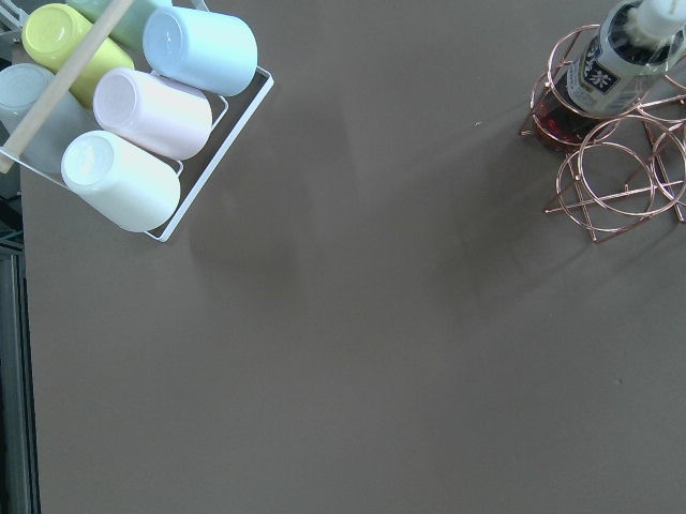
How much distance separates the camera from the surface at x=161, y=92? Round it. 0.44 metres
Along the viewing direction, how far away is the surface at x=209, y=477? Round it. 0.51 metres
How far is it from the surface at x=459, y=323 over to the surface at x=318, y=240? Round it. 0.17 metres
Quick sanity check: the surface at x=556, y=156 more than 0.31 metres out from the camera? yes
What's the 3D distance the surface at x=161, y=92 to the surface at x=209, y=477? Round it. 0.38 metres
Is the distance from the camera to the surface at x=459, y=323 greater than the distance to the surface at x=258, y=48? no
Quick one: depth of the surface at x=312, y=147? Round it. 0.56 metres
